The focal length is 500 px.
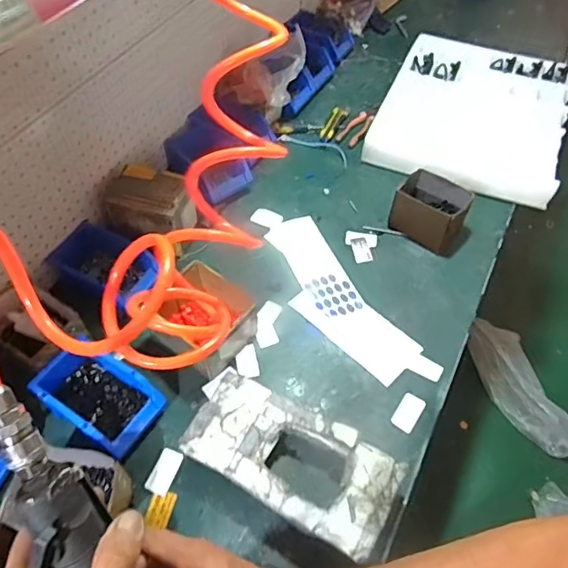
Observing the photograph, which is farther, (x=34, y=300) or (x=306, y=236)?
(x=306, y=236)

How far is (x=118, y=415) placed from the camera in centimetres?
83.0

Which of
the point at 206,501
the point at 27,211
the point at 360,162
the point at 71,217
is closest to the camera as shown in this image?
the point at 206,501

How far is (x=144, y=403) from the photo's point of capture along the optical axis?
0.840 metres

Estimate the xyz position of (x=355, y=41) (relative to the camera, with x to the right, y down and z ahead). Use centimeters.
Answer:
(21.1, -72.0, 149.8)

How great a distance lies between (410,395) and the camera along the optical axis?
2.877ft

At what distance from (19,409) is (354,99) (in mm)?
1349

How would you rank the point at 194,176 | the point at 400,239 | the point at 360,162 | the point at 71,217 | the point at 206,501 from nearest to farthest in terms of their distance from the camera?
the point at 194,176 → the point at 206,501 → the point at 71,217 → the point at 400,239 → the point at 360,162

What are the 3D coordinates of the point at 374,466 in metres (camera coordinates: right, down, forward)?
(0.134, 0.271, 0.746)

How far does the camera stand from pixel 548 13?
1.642 m

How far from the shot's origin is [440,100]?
1.351m

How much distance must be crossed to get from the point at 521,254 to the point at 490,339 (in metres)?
0.661

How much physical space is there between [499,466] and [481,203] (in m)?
0.851

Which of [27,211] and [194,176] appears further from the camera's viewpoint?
[27,211]

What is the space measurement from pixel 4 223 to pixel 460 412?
135.1 centimetres

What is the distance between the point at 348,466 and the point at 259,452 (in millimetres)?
135

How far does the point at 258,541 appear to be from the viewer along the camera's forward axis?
0.742 m

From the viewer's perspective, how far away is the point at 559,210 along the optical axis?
2.084m

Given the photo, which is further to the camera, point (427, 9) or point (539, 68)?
point (427, 9)

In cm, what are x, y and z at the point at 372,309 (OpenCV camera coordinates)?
(17.2, 4.9, 98.5)

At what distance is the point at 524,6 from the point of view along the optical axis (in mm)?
1660

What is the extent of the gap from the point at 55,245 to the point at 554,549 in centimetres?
90.4

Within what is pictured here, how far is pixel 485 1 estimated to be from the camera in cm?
170.0
